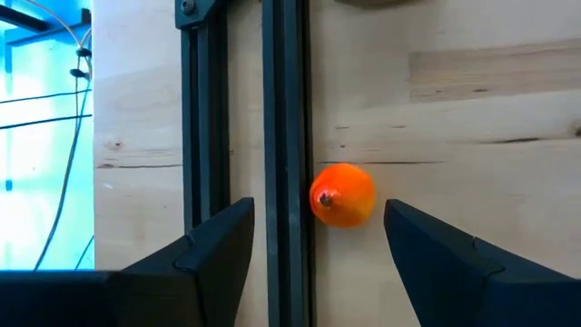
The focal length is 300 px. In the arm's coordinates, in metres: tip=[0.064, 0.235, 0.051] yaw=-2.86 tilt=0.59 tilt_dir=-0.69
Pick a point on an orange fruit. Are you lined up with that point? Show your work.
Orange fruit: pixel (342, 194)
Going straight down, the gripper lands at: (333, 215)
Offset right in the image ≈ 0.005 m
Offset up in the image ≈ 0.009 m
Image right, in the arm's axes = (cos(yaw), sin(yaw)) = (cos(-2.86), sin(-2.86)) = (-0.961, -0.278)
Image up, in the arm's axes = (-sin(yaw), cos(yaw)) = (0.278, -0.961)
Move = offset right × image right + offset up × image up = 0.005 × (-0.961, -0.278) + 0.009 × (0.278, -0.961) = (-0.002, -0.010) m
Goal = tip + move = (0.064, 0.235) + (-0.002, -0.010) = (0.062, 0.225) m
Length of the move = √((-0.002)² + (-0.010)²) = 0.010 m
Lined up (within 0.02 m)? 0.010 < 0.02, so yes
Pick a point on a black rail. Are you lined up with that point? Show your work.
Black rail: pixel (283, 136)
Going straight down, the gripper lands at: (333, 215)
Offset right in the image ≈ -0.028 m
Offset up in the image ≈ 0.040 m
Image right, in the arm's axes = (cos(yaw), sin(yaw)) = (cos(-2.86), sin(-2.86)) = (-0.961, -0.278)
Image up, in the arm's axes = (-sin(yaw), cos(yaw)) = (0.278, -0.961)
Move = offset right × image right + offset up × image up = -0.028 × (-0.961, -0.278) + 0.040 × (0.278, -0.961) = (0.038, -0.031) m
Goal = tip + move = (0.064, 0.235) + (0.038, -0.031) = (0.102, 0.204) m
Length of the move = √(0.038² + (-0.031)²) = 0.049 m
Lined up (within 0.02 m)? 0.049 ≥ 0.02, so no
